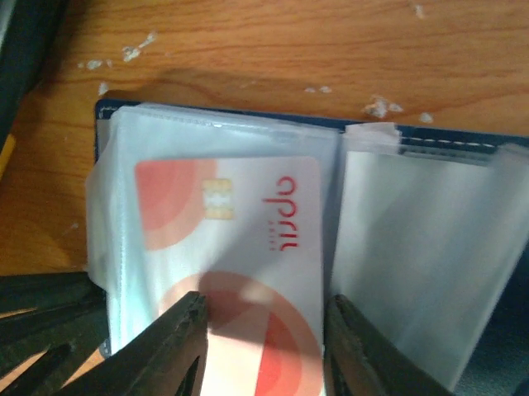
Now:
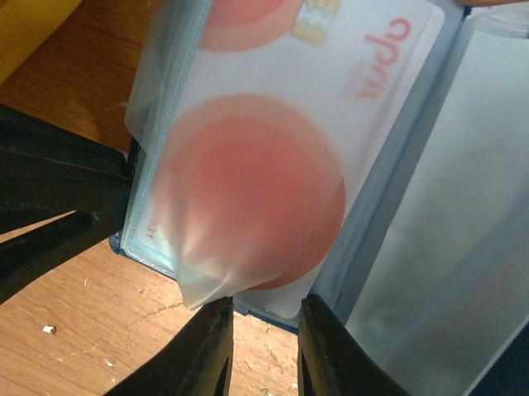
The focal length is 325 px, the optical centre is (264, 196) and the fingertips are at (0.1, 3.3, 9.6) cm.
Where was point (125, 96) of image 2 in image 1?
[75, 219]
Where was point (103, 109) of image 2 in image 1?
[61, 234]
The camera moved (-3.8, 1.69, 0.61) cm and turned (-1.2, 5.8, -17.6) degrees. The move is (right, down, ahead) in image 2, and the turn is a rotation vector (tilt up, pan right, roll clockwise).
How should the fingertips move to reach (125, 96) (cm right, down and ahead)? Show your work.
Same point in image 1: (75, 219)
Lens distortion: small
Corrected for the turn = (75, 219) rotated by (1.2, -5.8, 17.6) degrees = (32, 146)
Shift in x = 32 − 125 = -93 px
Pixels from centre = 32 − 264 = -232 px
Depth = (focal length × move right − pixels from centre × move ahead) ÷ shift = (325 × (-3.8) − (-232) × 0.61) ÷ (-93) = (-1235 − (-141.52)) ÷ (-93) = -1093.48 ÷ (-93) = 11.8 cm
Right of the camera = (x − centre x) × depth ÷ focal length = (125 − 264) × 11.8 ÷ 325 = -5.0 cm
Down from the camera = (y − centre y) × depth ÷ focal length = (96 − 196) × 11.8 ÷ 325 = -3.6 cm
Offset = (right, down, depth) − fingertips = (-5.0, -3.6, 11.8) − (0.1, 3.3, 9.6) = (-5.1, -6.9, 2.2) cm
Is that point where the fingertips would close? no
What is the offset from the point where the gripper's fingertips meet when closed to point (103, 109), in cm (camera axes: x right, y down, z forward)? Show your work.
Same point in image 1: (61, 234)
Lens distortion: small
Corrected for the turn = (61, 234) rotated by (1.2, -5.8, 17.6) degrees = (11, 157)
Shift in x = 11 − 103 = -92 px
Pixels from centre = 11 − 264 = -253 px
Depth = (focal length × move right − pixels from centre × move ahead) ÷ shift = (325 × (-3.8) − (-253) × 0.61) ÷ (-92) = (-1235 − (-154.33)) ÷ (-92) = -1080.67 ÷ (-92) = 11.7 cm
Right of the camera = (x − centre x) × depth ÷ focal length = (103 − 264) × 11.7 ÷ 325 = -5.8 cm
Down from the camera = (y − centre y) × depth ÷ focal length = (109 − 196) × 11.7 ÷ 325 = -3.1 cm
Offset = (right, down, depth) − fingertips = (-5.8, -3.1, 11.7) − (0.1, 3.3, 9.6) = (-5.9, -6.4, 2.1) cm
Is that point where the fingertips would close? no
